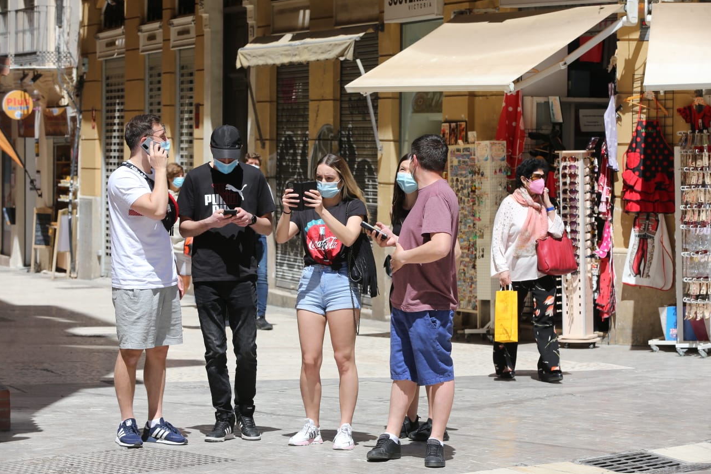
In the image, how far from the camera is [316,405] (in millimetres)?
7363

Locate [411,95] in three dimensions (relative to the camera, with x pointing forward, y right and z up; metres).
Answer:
(14.70, 0.67, 1.68)

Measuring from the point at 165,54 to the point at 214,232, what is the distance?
44.2 ft

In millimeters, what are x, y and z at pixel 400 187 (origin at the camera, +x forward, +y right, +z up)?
(7438, 271, 295)

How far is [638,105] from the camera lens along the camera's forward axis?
39.1ft

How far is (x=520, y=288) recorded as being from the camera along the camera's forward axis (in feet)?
33.7

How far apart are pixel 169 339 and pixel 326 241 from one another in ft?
3.60

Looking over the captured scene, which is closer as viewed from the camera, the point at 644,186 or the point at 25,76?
the point at 644,186

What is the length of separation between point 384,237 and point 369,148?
864 cm

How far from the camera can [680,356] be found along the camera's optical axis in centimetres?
1151

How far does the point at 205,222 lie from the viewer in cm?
725

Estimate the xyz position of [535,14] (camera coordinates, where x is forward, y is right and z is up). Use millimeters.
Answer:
(12626, 1837, 2264)

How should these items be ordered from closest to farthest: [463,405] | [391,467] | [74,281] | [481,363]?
[391,467] → [463,405] → [481,363] → [74,281]

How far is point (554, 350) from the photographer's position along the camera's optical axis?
10.1 m

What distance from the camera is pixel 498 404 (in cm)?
890

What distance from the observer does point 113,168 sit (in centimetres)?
2243

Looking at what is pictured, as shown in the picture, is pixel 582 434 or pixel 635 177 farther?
pixel 635 177

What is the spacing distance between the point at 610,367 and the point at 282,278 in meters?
7.42

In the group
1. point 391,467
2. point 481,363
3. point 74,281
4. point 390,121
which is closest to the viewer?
point 391,467

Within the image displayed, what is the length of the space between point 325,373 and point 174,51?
426 inches

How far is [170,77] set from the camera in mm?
20263

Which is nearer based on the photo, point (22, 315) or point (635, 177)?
point (635, 177)

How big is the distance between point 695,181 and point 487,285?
242 centimetres
